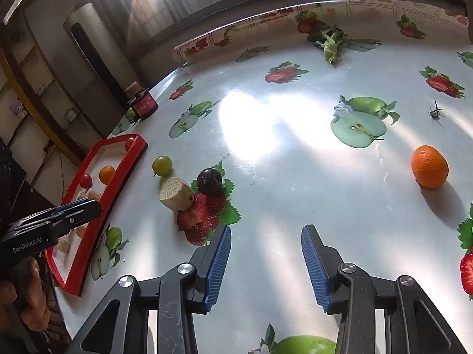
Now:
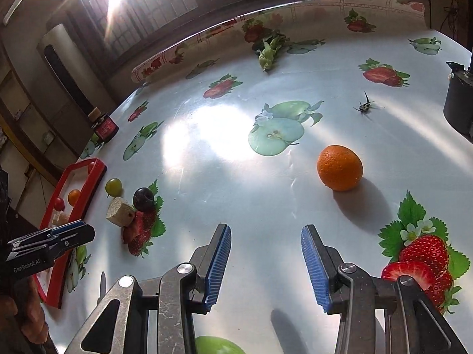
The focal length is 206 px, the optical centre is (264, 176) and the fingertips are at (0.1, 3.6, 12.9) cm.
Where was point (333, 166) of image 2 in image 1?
[432, 164]
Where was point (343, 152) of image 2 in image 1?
[437, 153]
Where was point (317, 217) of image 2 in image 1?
[412, 211]
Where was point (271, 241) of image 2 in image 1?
[370, 233]
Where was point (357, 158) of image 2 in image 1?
[444, 159]
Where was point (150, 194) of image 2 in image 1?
[219, 176]
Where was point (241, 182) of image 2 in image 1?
[332, 172]
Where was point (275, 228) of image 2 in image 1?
[373, 220]
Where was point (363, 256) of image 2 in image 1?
[445, 248]
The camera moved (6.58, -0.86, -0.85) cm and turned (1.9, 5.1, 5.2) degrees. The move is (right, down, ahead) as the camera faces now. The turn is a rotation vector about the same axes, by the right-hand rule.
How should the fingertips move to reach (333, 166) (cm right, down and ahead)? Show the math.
Same point in image 1: (432, 164)
Lens distortion: too large to triangulate
Depth by eye ~ 13.9 cm
Right of the camera ~ 4.9 cm
Down from the camera ~ -0.7 cm
From the fingertips = (right, down, depth) - fingertips = (4.9, -0.7, 13.9) - (0.1, 3.6, 12.9) = (4.8, -4.3, 1.0) cm
Between the fingers? no
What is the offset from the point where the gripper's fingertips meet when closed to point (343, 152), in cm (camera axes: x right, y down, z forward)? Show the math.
Same point in image 1: (437, 153)
Lens distortion: too large to triangulate
Depth by eye ~ 13.9 cm
Right of the camera ~ 5.6 cm
Down from the camera ~ -1.7 cm
From the fingertips = (right, down, depth) - fingertips = (5.6, -1.7, 13.9) - (0.1, 3.6, 12.9) = (5.5, -5.3, 1.0) cm
Between the fingers? no
